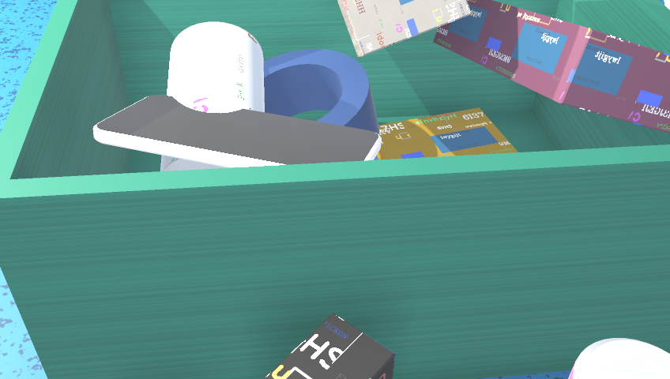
**Question:** What is the depth value of the phone at 232,136?
[A] 6 centimeters
[B] 21 centimeters
[C] 39 centimeters
[D] 11 centimeters
**Answer:** C

**Question:** From this vantage point, how far off is the point at 638,282?
[A] 38 centimeters
[B] 82 centimeters
**Answer:** A

**Question:** Between the point at 103,347 and the point at 79,135, what's closest to the camera?
[A] the point at 79,135
[B] the point at 103,347
**Answer:** B

**Question:** Checking: how far is the phone at 232,136 from the point at 16,158?
[A] 6 centimeters
[B] 12 centimeters
**Answer:** B

**Question:** Estimate how far from the lens the point at 28,275 is.
[A] 32 centimeters
[B] 50 centimeters
[C] 79 centimeters
**Answer:** A

